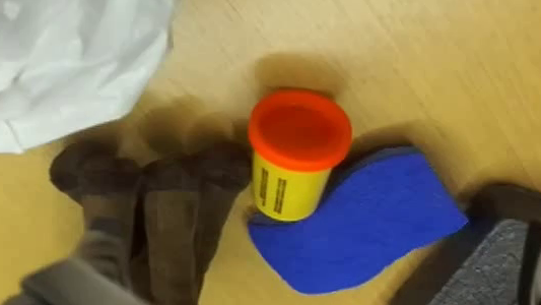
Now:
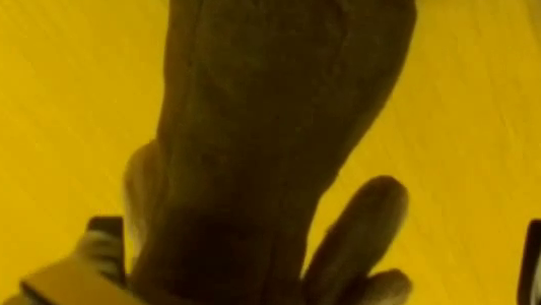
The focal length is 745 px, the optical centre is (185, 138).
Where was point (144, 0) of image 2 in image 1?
hidden
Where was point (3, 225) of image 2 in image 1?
out of view
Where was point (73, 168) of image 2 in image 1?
out of view
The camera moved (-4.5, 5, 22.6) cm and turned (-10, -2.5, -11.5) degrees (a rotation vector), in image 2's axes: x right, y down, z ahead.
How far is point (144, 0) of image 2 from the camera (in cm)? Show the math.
Match in image 1: hidden, so can't triangulate
Depth by eye ≈ 29.0 cm
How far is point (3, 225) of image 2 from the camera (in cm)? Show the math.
Match in image 1: out of view, so can't triangulate
Depth by eye ≈ 44.9 cm
